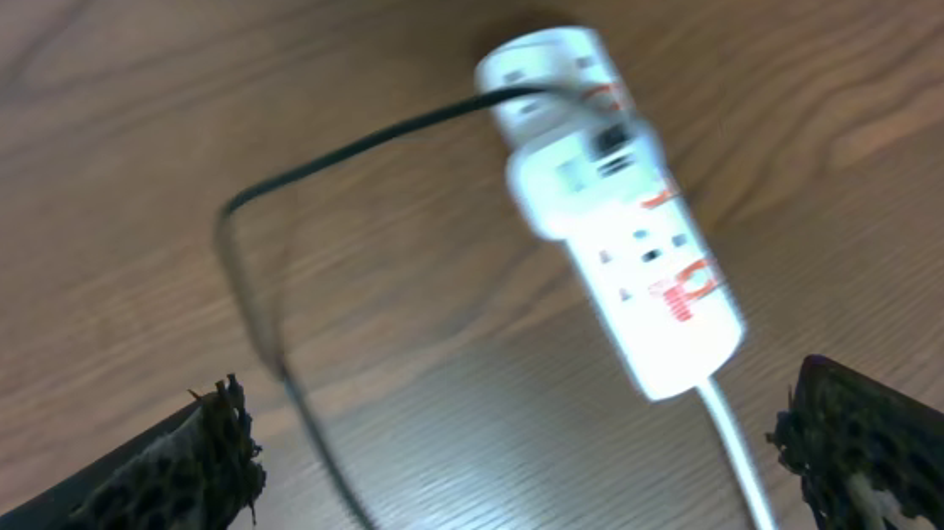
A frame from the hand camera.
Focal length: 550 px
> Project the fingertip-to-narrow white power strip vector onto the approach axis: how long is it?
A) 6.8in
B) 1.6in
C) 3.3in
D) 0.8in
A) 6.8in
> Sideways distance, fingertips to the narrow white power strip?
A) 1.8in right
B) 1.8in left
A) 1.8in right
